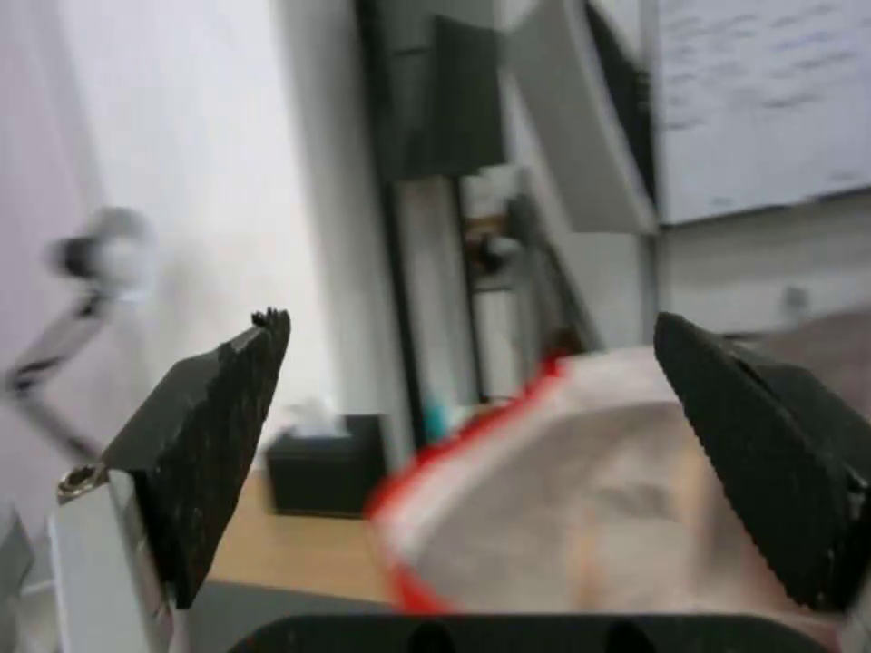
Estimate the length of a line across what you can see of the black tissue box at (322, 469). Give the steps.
Actual span: about 20.2 cm
Opposite edges: (270, 475), (384, 463)
Span in the image = sqrt((384 - 270)^2 + (475 - 463)^2) = 115 px
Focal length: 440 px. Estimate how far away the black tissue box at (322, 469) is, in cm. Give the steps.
Distance from the camera = focal length * actual span / span in the image = 440 * 20.2 / 115 = 77.3 cm
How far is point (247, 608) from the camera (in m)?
0.62
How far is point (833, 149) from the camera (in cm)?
208.6
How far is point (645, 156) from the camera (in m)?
1.61
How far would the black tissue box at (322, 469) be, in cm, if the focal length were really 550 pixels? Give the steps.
Distance from the camera = focal length * actual span / span in the image = 550 * 20.2 / 115 = 96.6 cm
